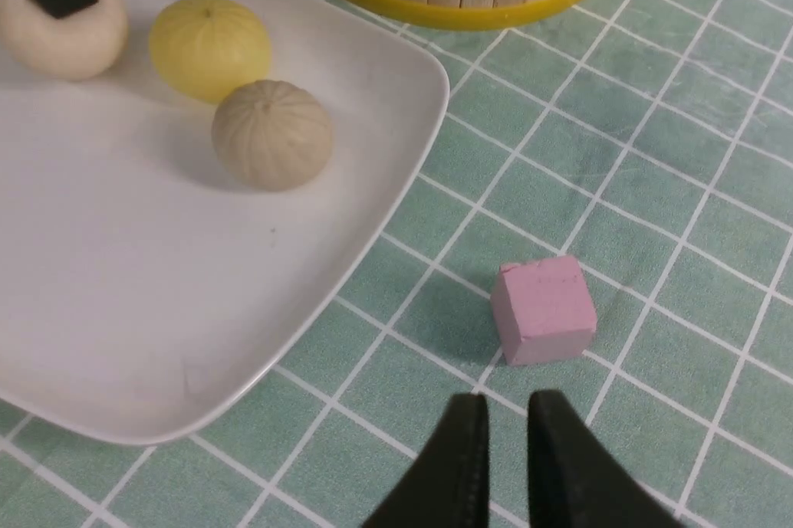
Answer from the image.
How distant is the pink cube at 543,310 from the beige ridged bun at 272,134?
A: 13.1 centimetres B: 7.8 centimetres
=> A
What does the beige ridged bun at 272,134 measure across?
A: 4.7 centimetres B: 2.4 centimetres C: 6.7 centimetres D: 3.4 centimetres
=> A
